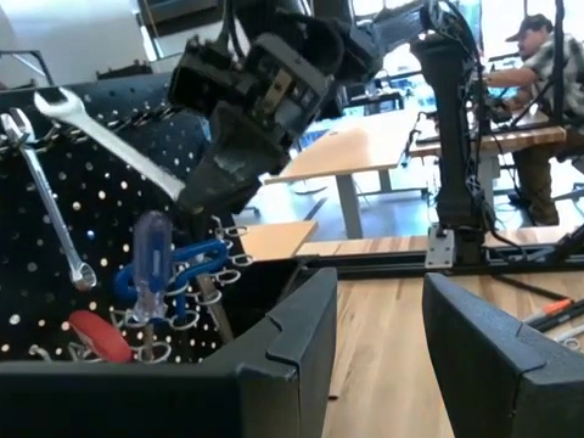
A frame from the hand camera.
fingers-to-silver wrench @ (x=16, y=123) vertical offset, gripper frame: 0.029 m up
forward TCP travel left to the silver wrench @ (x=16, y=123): 0.168 m
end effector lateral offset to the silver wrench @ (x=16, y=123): 0.229 m left
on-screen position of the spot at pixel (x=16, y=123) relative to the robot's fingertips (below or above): above
